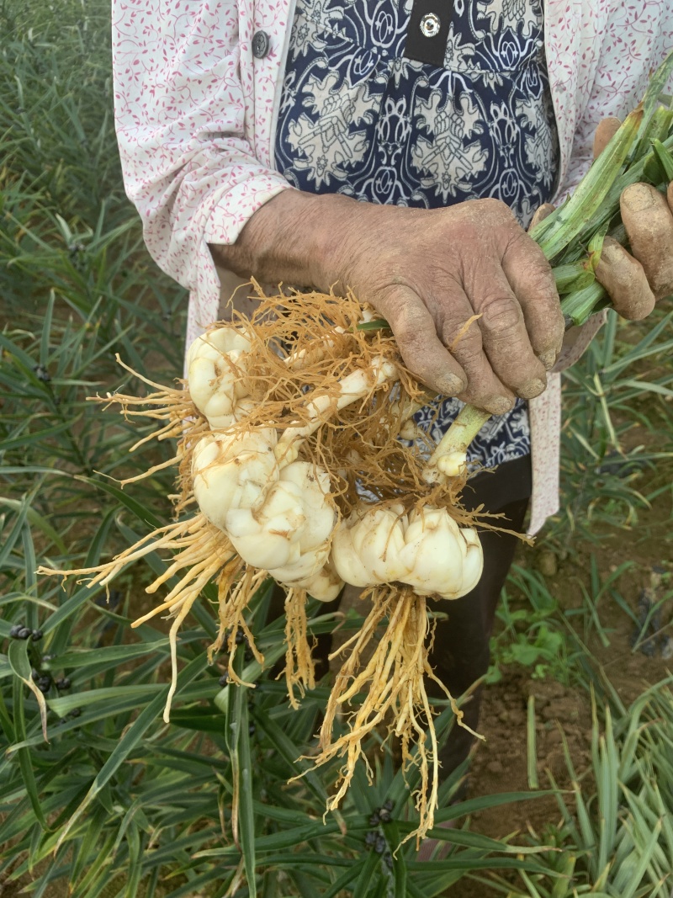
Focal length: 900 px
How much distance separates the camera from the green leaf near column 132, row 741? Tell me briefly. Roughly 552 millimetres from the viewpoint.
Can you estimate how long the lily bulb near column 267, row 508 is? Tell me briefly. 113 millimetres, roughly.
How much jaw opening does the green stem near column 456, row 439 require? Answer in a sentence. I'd put it at 16 millimetres.
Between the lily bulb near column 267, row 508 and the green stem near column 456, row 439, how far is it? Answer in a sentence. It comes to 125 millimetres.
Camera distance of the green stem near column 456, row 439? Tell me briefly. Looks like 544 millimetres.
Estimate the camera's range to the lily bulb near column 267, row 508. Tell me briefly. Close to 497 millimetres.
